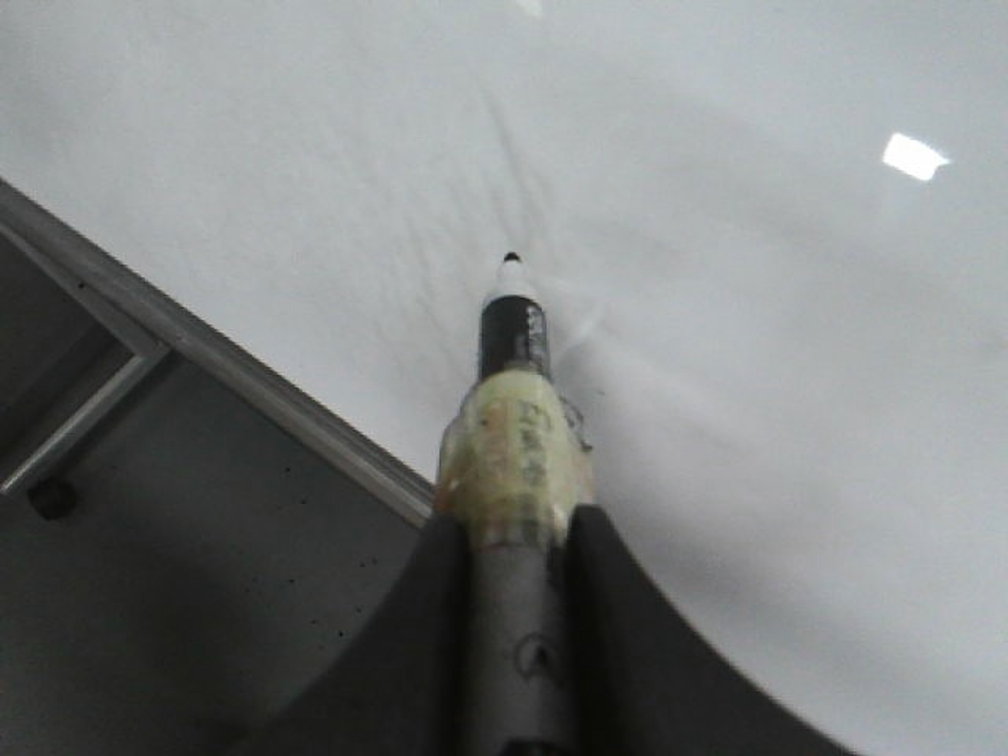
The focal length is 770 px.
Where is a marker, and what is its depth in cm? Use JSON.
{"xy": [512, 471], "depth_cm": 12.0}
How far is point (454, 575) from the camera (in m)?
0.095
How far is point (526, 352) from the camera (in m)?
0.150
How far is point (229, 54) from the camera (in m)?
0.270
